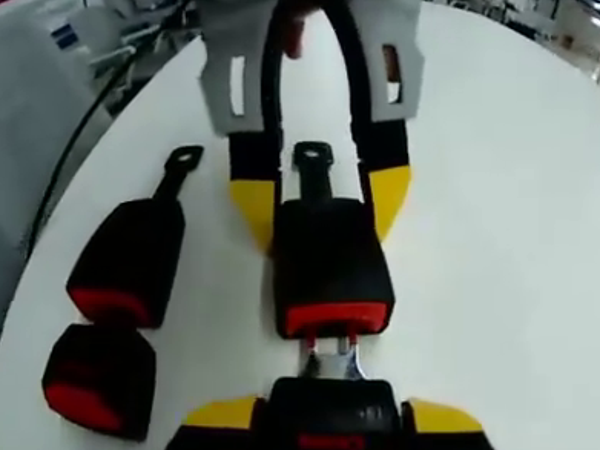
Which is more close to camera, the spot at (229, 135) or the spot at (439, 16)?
the spot at (229, 135)
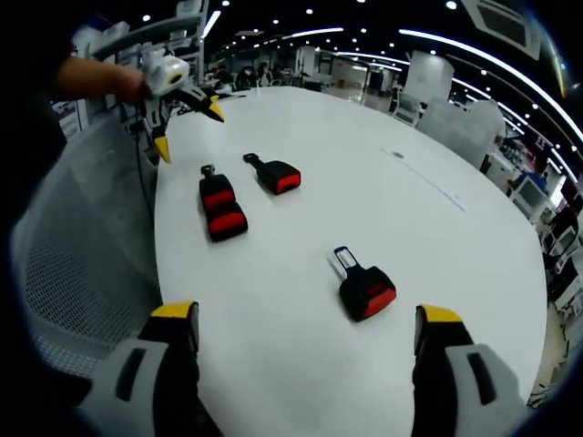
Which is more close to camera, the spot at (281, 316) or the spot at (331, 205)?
the spot at (281, 316)
